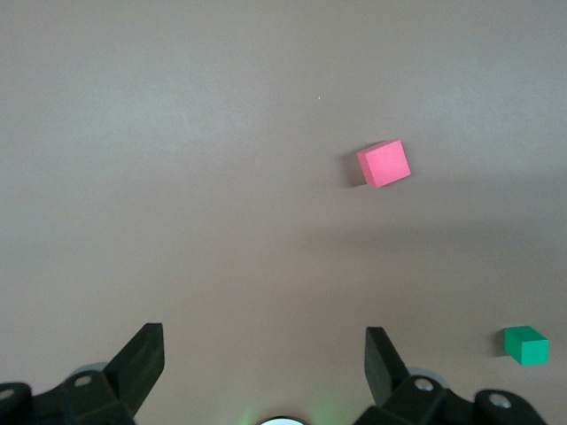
Give the depth of the spot at column 426, row 261 relative to the camera. Give it in cm. Answer in a sentence.
Answer: Looking through the camera, the spot at column 426, row 261 is about 64.4 cm away.
Measured from the camera, is the spot at column 72, row 325 farther than the spot at column 81, row 19?
Answer: yep
how far between the spot at column 231, row 374 and the spot at column 426, row 261
Give it in cm. Answer in a sentence.
Answer: The distance separating the spot at column 231, row 374 and the spot at column 426, row 261 is roughly 44.2 cm.
Determine the distance from the spot at column 476, row 86 to the spot at column 81, row 19. Give it in cm. Answer in a sentence.
Answer: The 3D distance between the spot at column 476, row 86 and the spot at column 81, row 19 comes to 66.5 cm.
Identify the one closer to the camera: the spot at column 156, row 150 or the spot at column 231, row 374. Answer in a sentence.
Answer: Comparing the spot at column 156, row 150 and the spot at column 231, row 374, the smaller distance from the camera belongs to the spot at column 156, row 150.
Less than 100 cm between the lens and the spot at column 537, row 200?
Answer: yep
How long would a straight line from the spot at column 156, row 150 to the spot at column 537, row 200 be (cm)? Answer in a sentence.
Answer: As the crow flies, the spot at column 156, row 150 to the spot at column 537, row 200 is 69.2 cm.
distance camera the spot at column 476, row 86
Give it in cm. Answer in a sentence.
Answer: The spot at column 476, row 86 appears at a camera distance of 58.2 cm.
